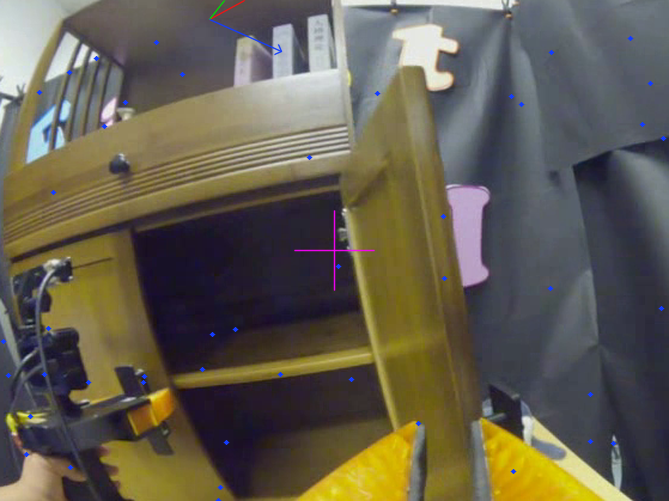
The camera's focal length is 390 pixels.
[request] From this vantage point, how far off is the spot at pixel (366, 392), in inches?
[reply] about 5.8 inches
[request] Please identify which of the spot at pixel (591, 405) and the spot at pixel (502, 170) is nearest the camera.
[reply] the spot at pixel (591, 405)
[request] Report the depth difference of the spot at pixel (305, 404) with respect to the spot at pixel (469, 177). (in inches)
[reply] about -1.5 inches
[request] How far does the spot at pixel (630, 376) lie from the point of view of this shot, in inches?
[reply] about 4.6 inches
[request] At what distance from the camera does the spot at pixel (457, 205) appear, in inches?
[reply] about 7.2 inches
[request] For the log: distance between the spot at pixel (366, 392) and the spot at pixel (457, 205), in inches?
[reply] about 4.4 inches
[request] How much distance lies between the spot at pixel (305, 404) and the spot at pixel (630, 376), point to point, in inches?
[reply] about 5.6 inches
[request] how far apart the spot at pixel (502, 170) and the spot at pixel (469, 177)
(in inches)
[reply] about 0.7 inches
